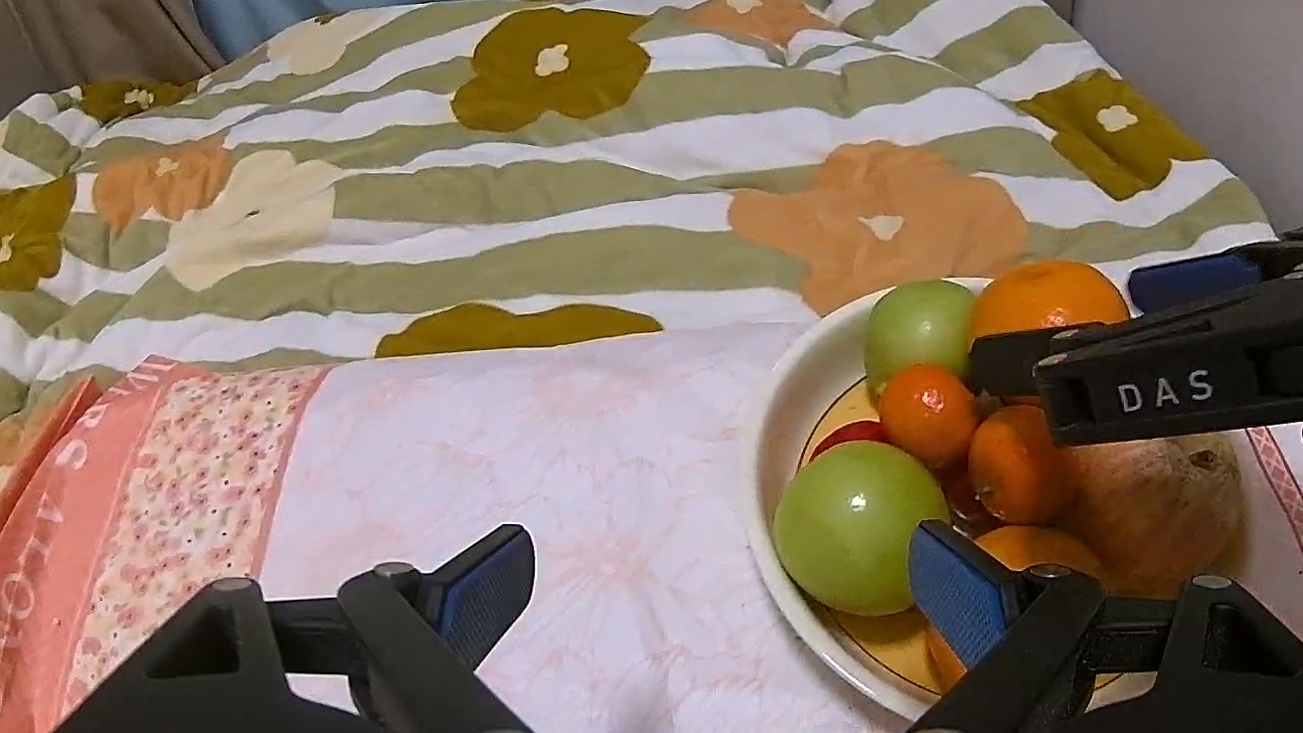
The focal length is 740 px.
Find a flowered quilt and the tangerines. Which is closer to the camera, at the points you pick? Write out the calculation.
Flowered quilt: at (537, 155), depth ≈ 75.7 cm
Tangerines: at (929, 414), depth ≈ 23.8 cm
Compare the depths: 23.8 < 75.7
Closer: tangerines
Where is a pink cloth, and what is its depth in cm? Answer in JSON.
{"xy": [557, 473], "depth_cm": 29.4}
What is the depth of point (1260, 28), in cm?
75.2
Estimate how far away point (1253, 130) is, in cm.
83.0
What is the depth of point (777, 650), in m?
0.241
